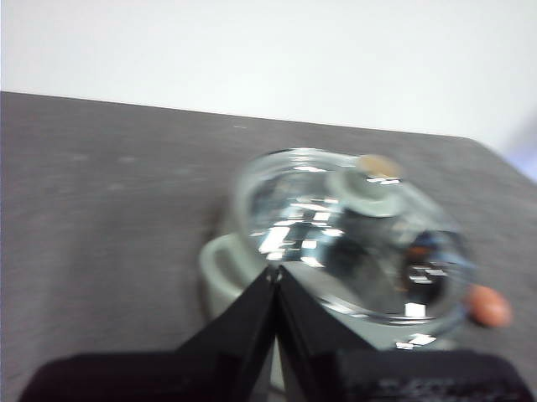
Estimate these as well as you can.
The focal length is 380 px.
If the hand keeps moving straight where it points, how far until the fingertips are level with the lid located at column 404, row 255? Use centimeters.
26.4 centimeters
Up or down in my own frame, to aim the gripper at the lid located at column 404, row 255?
down
